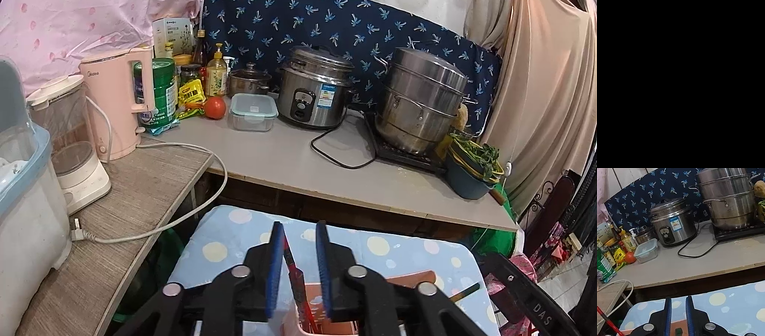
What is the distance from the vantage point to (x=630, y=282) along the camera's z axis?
605 mm

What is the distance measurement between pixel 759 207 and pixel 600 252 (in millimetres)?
960

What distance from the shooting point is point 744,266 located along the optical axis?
17.51 inches

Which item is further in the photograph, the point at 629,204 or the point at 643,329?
the point at 629,204

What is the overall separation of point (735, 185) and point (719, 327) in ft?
1.953

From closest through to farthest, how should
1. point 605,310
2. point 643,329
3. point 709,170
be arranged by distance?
1. point 643,329
2. point 605,310
3. point 709,170

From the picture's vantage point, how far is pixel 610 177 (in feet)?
3.282

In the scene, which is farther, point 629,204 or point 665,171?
point 629,204

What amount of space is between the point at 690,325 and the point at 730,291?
37.5 centimetres

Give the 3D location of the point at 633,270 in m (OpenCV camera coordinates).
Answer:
(-0.278, 0.103, 0.739)

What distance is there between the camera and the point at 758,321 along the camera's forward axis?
26.9cm

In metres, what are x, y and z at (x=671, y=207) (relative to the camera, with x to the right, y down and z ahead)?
(-0.054, -0.250, 0.727)

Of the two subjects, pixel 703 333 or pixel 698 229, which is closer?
pixel 703 333

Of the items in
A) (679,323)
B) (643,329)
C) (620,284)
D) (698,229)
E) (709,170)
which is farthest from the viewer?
(698,229)

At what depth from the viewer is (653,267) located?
2.237 ft

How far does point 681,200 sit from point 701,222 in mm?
351

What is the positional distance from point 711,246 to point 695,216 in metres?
0.460

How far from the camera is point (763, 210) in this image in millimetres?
528

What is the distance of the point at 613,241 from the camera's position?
1.000 metres

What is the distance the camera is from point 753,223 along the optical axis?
2.000 feet

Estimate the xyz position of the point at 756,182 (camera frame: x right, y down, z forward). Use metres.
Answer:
(0.426, -0.406, 0.601)

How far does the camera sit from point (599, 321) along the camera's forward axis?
39.2 centimetres

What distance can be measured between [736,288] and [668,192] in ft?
2.677
